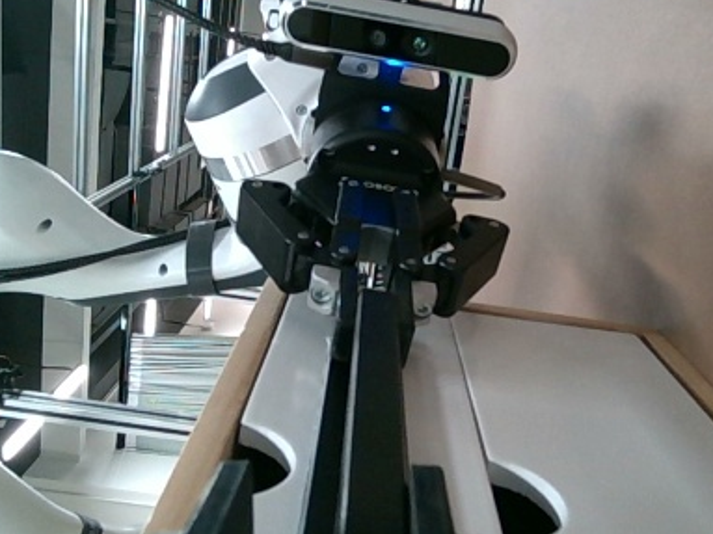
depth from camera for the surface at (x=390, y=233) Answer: 28.2 centimeters
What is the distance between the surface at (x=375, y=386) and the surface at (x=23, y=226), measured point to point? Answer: 36.8 centimeters
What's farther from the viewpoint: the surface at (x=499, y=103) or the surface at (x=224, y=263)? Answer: the surface at (x=499, y=103)
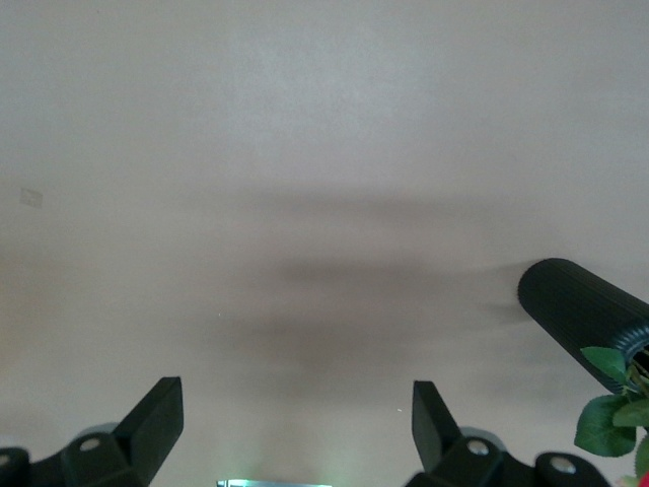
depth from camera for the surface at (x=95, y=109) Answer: 51.1 centimeters
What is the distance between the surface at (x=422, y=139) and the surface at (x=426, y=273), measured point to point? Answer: 18.8 centimeters
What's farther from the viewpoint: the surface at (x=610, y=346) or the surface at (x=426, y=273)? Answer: the surface at (x=426, y=273)
